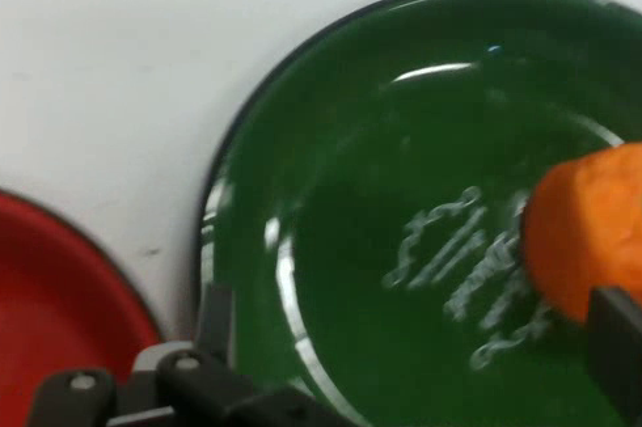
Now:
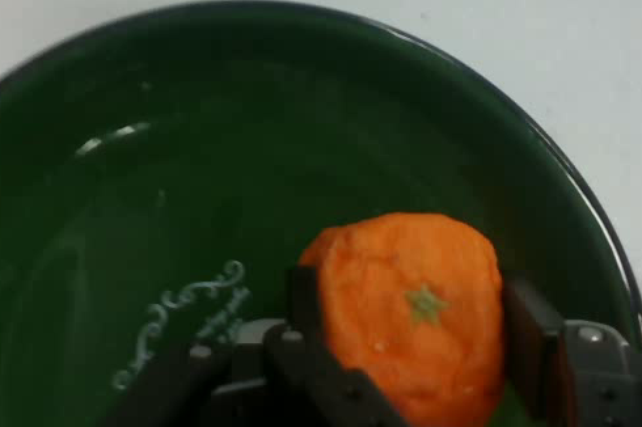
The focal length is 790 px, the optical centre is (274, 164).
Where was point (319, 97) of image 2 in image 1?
[532, 56]
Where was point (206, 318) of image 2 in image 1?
[454, 231]
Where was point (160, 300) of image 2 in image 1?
[414, 219]
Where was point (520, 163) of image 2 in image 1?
out of view
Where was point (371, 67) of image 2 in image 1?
[578, 29]
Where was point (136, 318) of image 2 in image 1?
[398, 232]
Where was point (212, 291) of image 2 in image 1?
[456, 210]
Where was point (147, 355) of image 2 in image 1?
[410, 260]
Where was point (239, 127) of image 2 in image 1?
[466, 83]
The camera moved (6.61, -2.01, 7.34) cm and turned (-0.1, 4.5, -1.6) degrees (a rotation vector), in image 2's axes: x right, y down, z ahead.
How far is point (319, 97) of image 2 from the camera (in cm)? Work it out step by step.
Match in image 1: (532, 56)
Lens distortion: small
With the camera's turn undone = (532, 56) rotated by (0.1, -4.5, 1.6) degrees = (468, 63)
Parallax in x = 468 - 319 = 149 px
Pixels from centre = 468 - 274 = 194 px
Depth = (focal length * move right - pixels from centre * move ahead) / parallax = (790 * 6.61 - 194 * 7.34) / 149 = (5221.9 - 1423.96) / 149 = 3797.94 / 149 = 25.5 cm
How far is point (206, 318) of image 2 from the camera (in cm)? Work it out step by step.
Match in image 1: (454, 231)
Lens distortion: small
With the camera's turn undone = (454, 231) rotated by (0.1, -4.5, 1.6) degrees = (388, 233)
Parallax in x = 388 - 206 = 182 px
Pixels from centre = 388 - 274 = 114 px
Depth = (focal length * move right - pixels from centre * move ahead) / parallax = (790 * 6.61 - 114 * 7.34) / 182 = (5221.9 - 836.76) / 182 = 4385.14 / 182 = 24.1 cm
